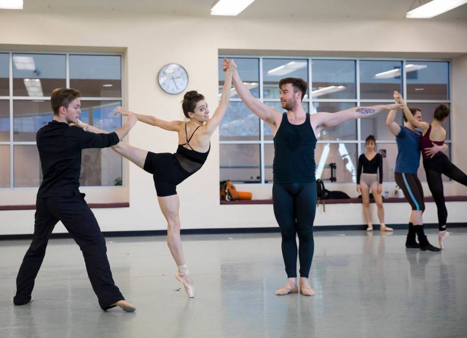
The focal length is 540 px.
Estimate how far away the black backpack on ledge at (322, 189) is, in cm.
976.6
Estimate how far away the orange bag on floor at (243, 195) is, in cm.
976.6
